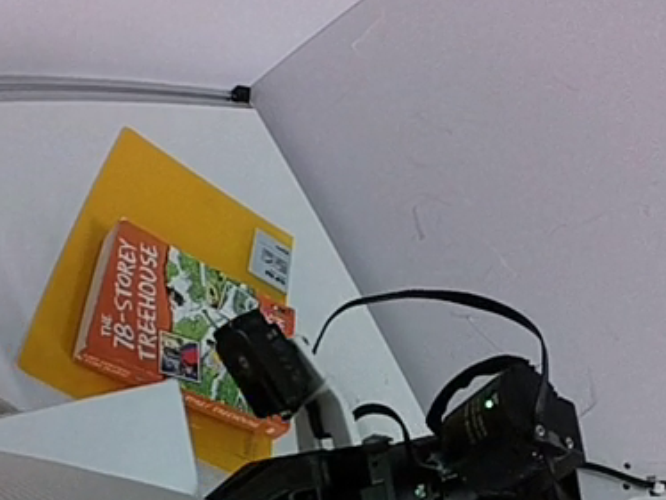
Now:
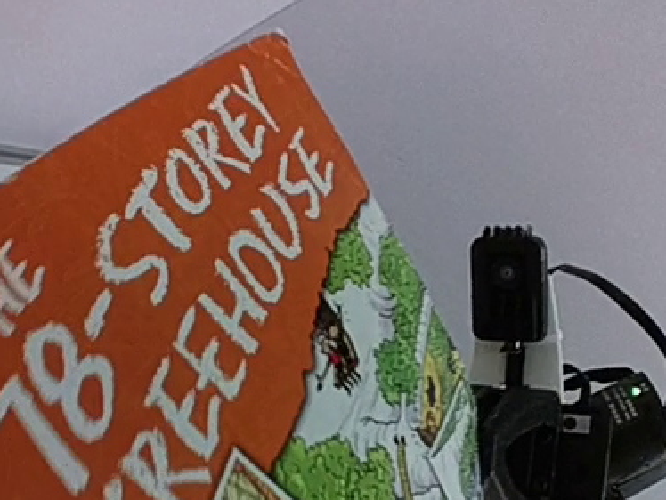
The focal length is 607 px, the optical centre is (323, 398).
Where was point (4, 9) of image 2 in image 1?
out of view
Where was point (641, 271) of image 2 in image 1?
out of view
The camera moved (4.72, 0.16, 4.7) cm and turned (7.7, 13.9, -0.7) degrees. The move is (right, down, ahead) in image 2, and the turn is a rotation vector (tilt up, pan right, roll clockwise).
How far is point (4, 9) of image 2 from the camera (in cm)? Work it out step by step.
Match in image 1: out of view, so can't triangulate
Estimated depth ≈ 41.9 cm
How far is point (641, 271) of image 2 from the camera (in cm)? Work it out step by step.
Match in image 1: out of view, so can't triangulate
Estimated depth ≈ 61.7 cm
